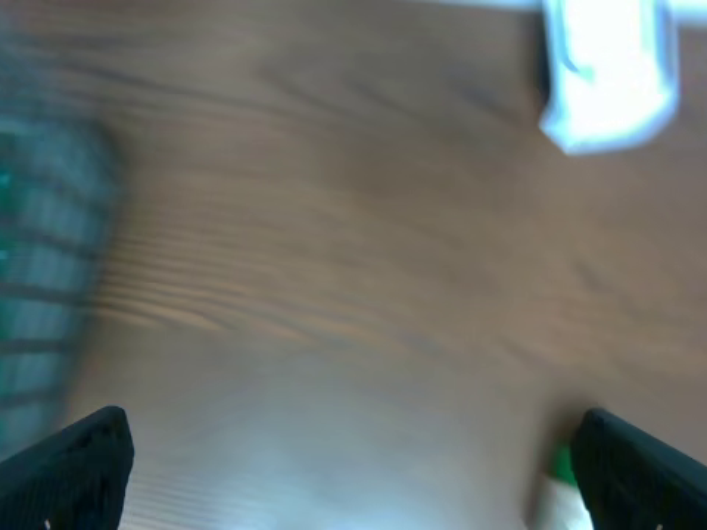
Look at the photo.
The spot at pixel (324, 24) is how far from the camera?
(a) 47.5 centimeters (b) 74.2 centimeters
(a)
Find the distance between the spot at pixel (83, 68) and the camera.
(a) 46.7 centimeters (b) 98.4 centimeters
(a)
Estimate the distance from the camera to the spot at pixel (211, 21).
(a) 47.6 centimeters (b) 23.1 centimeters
(a)
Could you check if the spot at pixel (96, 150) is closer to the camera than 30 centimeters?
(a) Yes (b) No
(b)
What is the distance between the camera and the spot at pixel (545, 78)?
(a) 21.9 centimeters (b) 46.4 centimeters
(b)
